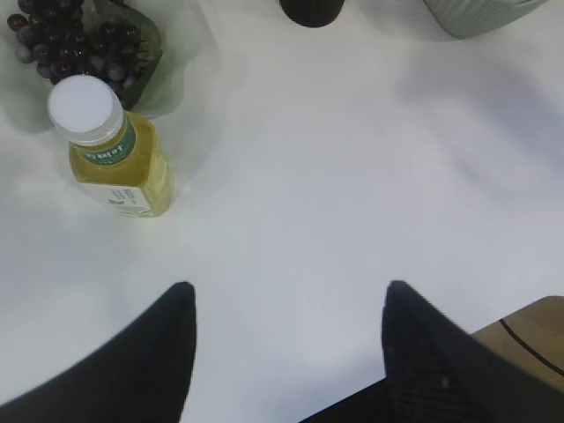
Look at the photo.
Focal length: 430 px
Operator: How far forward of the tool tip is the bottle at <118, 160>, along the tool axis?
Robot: About 19.8 cm.
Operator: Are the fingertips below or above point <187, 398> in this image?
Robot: Above.
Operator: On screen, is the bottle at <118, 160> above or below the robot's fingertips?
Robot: Above.
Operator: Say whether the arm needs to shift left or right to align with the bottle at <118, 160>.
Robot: Left.
